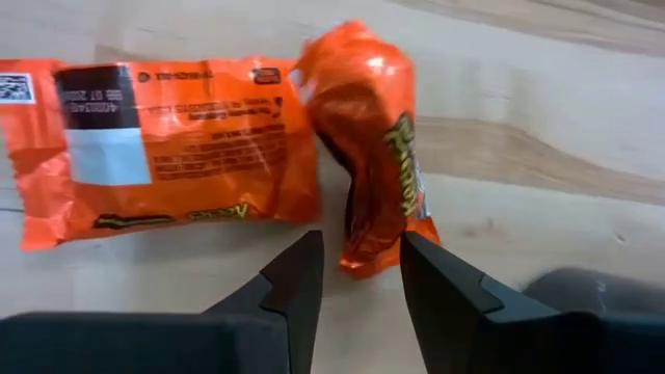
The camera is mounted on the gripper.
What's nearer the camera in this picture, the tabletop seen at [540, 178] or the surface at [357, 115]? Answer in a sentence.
I'd say the surface at [357, 115].
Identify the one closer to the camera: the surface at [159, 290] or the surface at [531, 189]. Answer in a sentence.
It's the surface at [159, 290].
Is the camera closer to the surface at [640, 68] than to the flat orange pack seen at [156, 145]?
no
